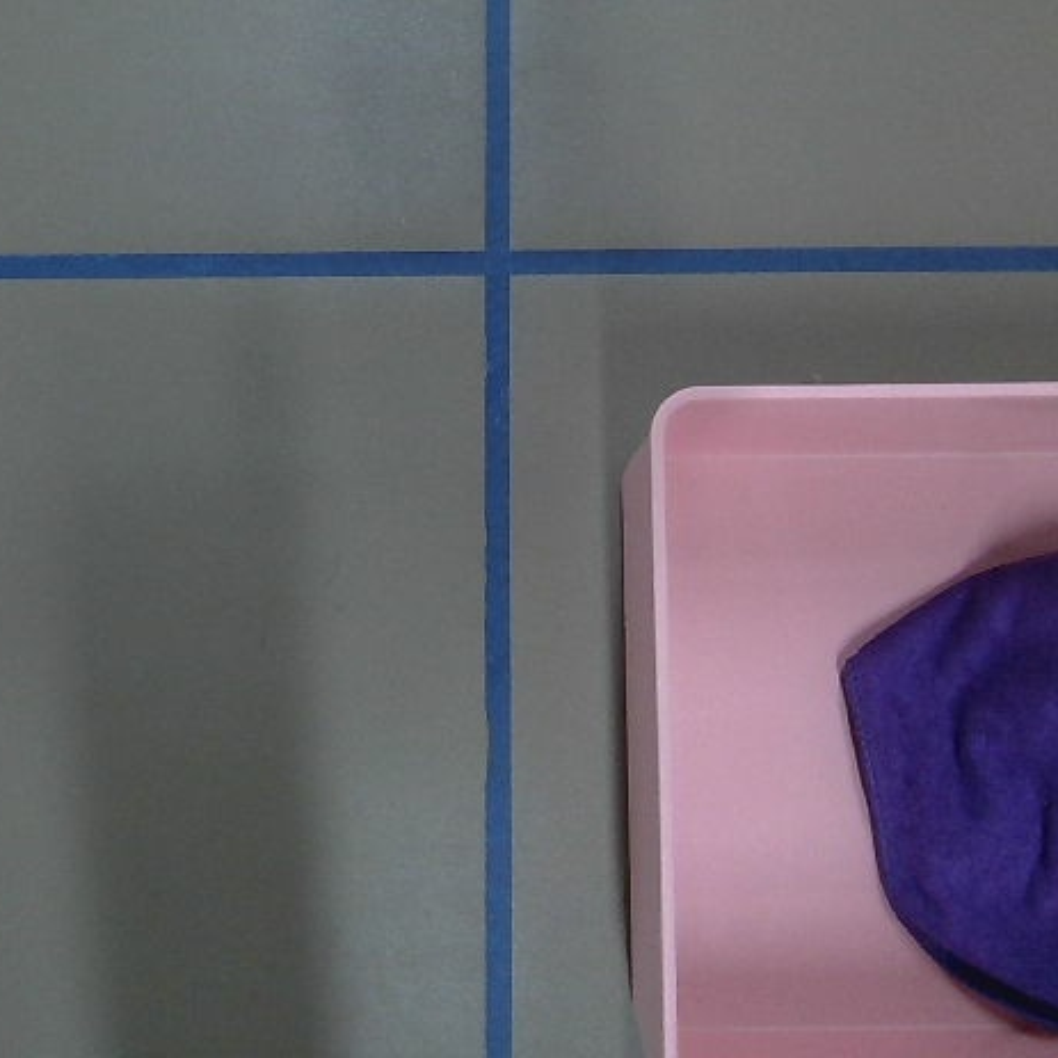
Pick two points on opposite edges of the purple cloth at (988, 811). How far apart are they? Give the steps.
Physical span: about 16.1 cm
Edges: (988, 572), (988, 997)
Span in pixels = 997 - 572 = 425 px
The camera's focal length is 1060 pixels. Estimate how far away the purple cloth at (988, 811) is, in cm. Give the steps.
Depth = focal length * physical span / span in pixels = 1060 * 16.1 / 425 = 40.2 cm
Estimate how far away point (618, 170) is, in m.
0.43
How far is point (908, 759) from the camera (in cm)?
39.3
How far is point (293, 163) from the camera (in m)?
0.43
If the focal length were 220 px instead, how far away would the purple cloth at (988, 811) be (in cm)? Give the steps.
Depth = focal length * physical span / span in pixels = 220 * 16.1 / 425 = 8.3 cm
